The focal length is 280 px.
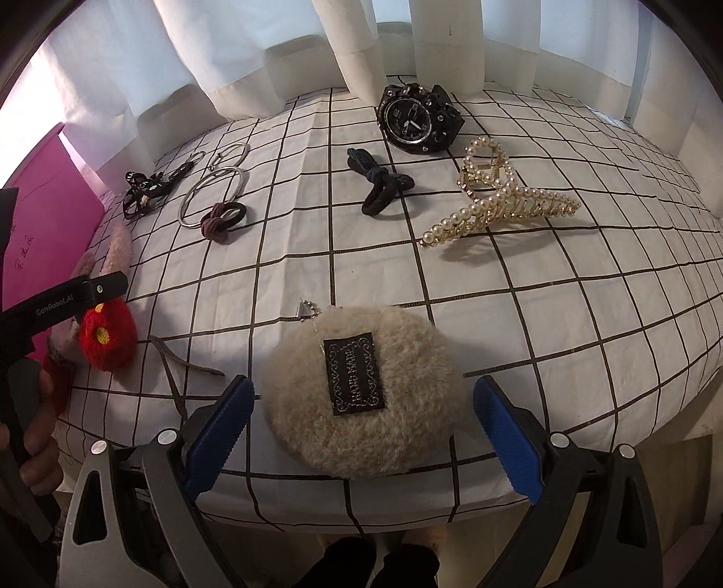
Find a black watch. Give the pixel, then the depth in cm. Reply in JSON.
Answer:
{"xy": [417, 120], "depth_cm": 16.6}

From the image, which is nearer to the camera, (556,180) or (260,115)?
(556,180)

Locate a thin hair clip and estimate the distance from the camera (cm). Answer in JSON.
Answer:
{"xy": [167, 352], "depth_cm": 14.2}

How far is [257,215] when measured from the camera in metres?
0.181

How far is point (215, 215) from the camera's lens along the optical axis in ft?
0.570

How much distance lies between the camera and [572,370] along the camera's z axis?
107mm

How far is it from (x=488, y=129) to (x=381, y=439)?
10.26 inches

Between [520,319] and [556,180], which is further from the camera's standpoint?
[556,180]

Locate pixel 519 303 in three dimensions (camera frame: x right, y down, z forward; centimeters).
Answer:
(8.0, -0.3, 12.7)

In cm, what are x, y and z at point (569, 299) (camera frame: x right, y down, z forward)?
(11.3, -0.5, 12.3)

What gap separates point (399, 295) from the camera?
13.9 centimetres

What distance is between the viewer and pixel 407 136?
179 mm

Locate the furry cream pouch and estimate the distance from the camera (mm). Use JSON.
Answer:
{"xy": [361, 393], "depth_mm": 82}

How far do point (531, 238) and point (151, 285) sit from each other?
10.73 inches

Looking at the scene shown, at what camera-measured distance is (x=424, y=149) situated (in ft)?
0.590

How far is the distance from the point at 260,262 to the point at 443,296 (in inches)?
4.24

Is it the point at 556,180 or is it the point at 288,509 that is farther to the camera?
the point at 556,180

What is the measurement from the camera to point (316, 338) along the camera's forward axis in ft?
0.302

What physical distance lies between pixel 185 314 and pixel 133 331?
48 millimetres

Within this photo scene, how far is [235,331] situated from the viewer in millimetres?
144
